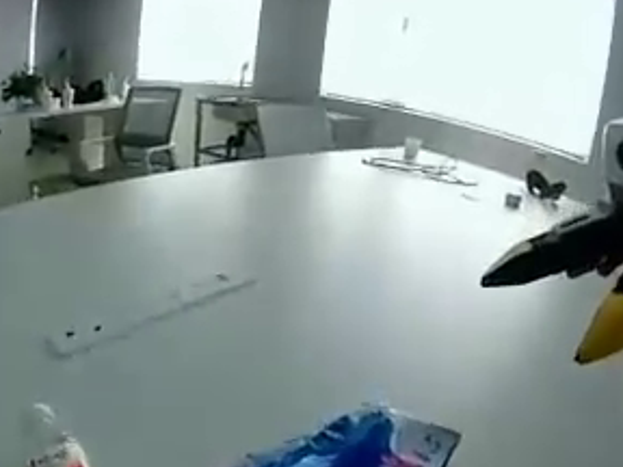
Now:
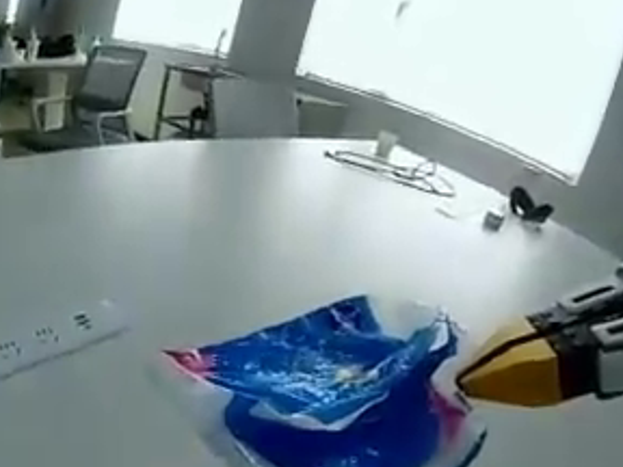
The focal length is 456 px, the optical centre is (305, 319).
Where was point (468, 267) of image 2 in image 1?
[496, 233]
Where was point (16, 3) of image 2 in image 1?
[34, 56]
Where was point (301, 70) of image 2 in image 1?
[324, 91]
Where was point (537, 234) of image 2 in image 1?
[554, 209]
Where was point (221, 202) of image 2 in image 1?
[292, 202]
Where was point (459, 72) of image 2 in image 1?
[467, 75]
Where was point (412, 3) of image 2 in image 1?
[414, 17]
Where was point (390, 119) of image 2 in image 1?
[412, 127]
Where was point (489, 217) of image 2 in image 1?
[509, 197]
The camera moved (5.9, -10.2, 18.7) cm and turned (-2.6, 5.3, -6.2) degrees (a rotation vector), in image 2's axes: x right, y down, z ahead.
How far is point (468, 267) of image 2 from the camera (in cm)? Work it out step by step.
Match in image 1: (496, 233)
Lens distortion: too large to triangulate
Depth ≈ 82.1 cm
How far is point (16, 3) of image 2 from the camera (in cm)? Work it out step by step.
Match in image 1: (34, 56)
Lens distortion: too large to triangulate
Depth ≈ 360.0 cm
